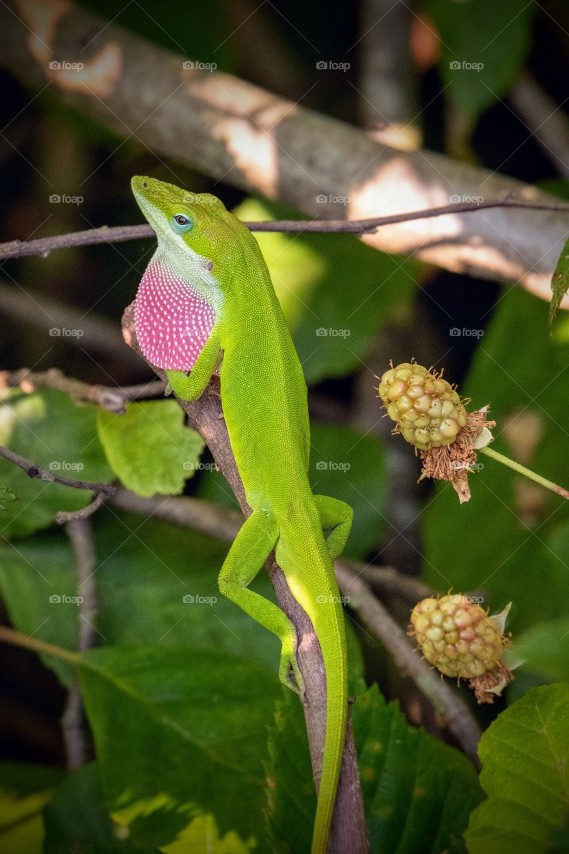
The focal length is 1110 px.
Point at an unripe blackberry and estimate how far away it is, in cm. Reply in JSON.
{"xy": [458, 636], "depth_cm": 17.1}
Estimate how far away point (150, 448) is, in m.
0.201
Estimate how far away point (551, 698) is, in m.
0.167
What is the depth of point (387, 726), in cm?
17.9
